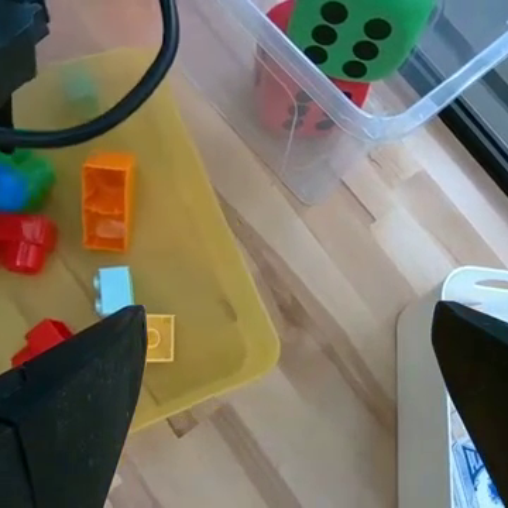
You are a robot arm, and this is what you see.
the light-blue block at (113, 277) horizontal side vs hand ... left
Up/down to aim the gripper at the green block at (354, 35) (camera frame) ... up
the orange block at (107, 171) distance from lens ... 0.318 metres
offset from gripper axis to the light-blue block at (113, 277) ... left: 0.107 metres / down: 0.070 metres
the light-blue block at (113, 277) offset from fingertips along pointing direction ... 0.189 metres
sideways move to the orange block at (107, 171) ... left: 0.113 metres
